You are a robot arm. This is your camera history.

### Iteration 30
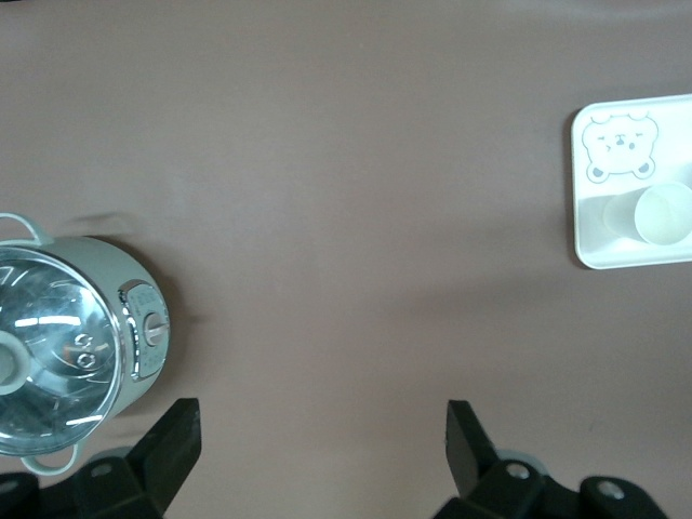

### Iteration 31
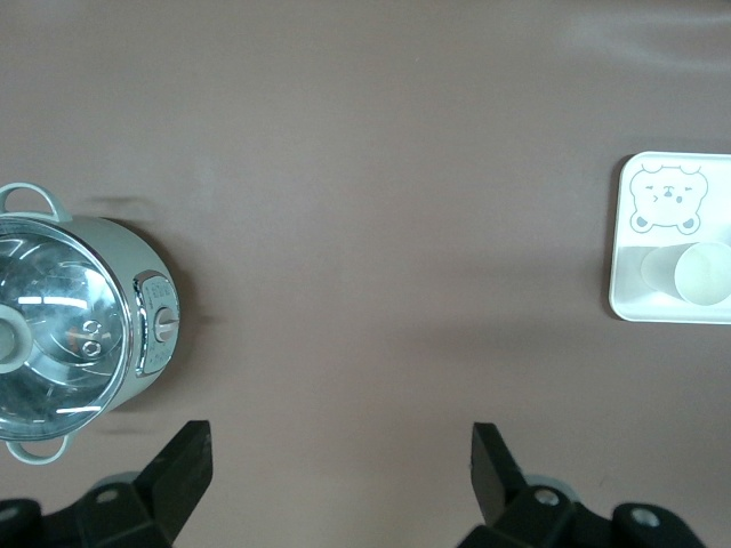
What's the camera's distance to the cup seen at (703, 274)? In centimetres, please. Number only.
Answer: 50.8
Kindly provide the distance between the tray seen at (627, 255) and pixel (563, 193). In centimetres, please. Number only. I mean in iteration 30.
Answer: 12.5
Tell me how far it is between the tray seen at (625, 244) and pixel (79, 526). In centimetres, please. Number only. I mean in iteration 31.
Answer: 64.1
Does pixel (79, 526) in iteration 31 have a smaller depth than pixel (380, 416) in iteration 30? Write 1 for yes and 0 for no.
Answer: 1
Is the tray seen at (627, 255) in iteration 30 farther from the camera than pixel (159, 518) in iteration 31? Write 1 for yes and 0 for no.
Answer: 1
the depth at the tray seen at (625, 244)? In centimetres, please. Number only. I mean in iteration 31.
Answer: 58.4
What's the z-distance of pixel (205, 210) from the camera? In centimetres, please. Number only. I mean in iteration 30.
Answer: 58.1
